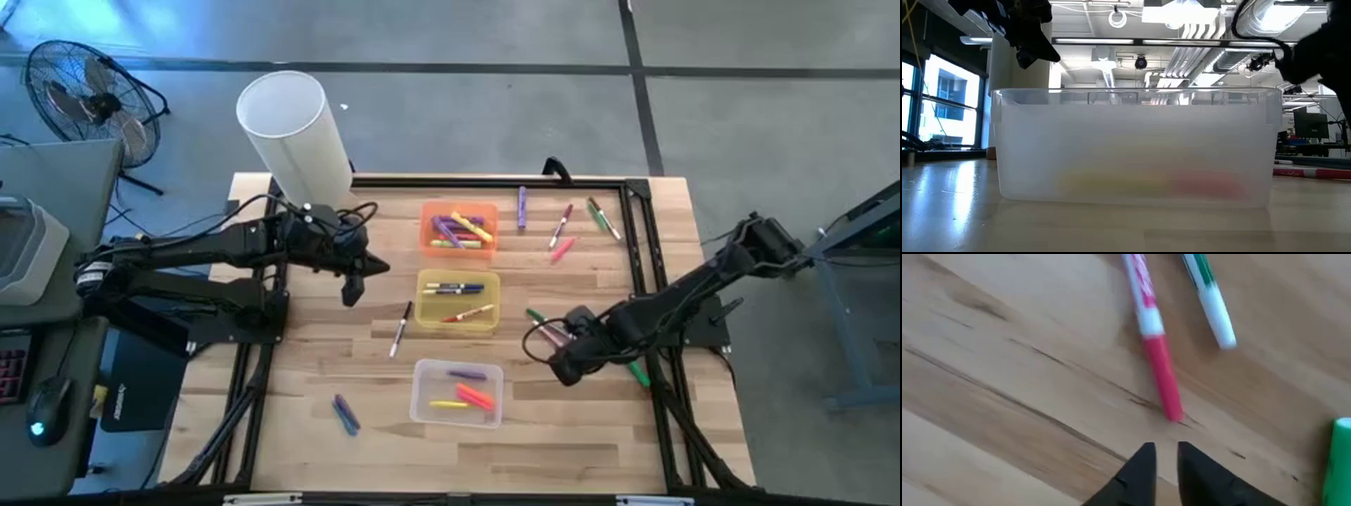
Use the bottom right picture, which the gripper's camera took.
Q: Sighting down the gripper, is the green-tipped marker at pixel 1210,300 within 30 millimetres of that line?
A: Nope.
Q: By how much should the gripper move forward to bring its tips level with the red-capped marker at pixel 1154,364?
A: 45 millimetres.
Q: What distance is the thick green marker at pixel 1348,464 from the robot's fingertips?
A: 110 millimetres.
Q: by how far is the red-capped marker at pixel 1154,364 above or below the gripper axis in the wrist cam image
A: 27 millimetres up.
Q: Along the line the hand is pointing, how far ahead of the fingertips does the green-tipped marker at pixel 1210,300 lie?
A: 44 millimetres.
